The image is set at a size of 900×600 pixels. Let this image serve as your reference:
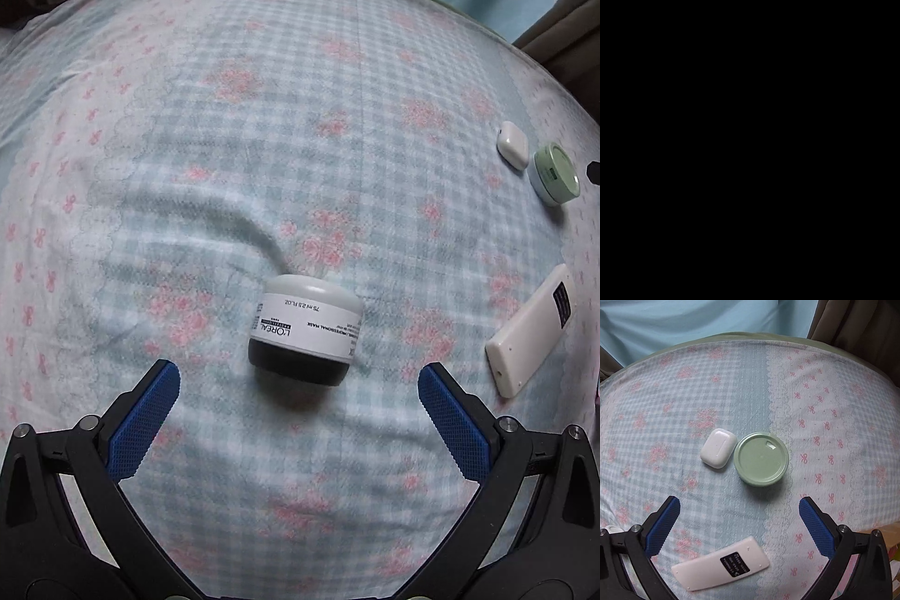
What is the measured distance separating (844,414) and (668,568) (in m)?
0.438

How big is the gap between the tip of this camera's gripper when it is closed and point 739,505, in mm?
72

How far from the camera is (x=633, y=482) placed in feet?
0.657

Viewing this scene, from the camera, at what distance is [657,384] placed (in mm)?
274

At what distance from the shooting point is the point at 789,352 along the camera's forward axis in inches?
11.15

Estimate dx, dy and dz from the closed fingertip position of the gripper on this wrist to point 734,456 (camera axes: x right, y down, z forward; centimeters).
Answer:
(-0.9, -3.6, 4.7)

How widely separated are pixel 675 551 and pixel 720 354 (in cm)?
43.0

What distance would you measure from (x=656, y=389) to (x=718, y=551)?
14.28 inches

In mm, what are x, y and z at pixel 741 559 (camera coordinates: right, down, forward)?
(-9, 147, 150)

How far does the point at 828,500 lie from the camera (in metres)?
0.183

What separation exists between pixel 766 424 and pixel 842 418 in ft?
0.500

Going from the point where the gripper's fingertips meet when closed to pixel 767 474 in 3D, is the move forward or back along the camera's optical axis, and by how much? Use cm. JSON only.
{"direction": "forward", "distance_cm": 3.9}

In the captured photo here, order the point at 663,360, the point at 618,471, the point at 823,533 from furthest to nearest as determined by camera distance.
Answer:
the point at 663,360 → the point at 618,471 → the point at 823,533

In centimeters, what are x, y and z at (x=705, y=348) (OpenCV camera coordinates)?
(-11.2, -27.4, 29.6)

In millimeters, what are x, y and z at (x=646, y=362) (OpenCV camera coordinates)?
(-329, -298, 304)

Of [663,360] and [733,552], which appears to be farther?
[663,360]

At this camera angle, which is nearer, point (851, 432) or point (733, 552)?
point (733, 552)

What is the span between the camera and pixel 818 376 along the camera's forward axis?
10.27 inches

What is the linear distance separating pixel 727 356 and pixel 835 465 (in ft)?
1.067

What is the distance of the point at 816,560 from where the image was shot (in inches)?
6.05

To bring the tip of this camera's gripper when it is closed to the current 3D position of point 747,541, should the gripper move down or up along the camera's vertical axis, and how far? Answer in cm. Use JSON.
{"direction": "down", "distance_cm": 7.8}

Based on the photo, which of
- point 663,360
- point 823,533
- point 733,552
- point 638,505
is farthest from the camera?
point 663,360

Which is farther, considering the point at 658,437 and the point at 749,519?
the point at 658,437

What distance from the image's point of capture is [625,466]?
0.690 feet

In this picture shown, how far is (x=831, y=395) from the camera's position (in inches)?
9.59

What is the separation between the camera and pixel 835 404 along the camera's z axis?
0.775 feet

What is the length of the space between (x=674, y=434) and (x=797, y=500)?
0.230 m
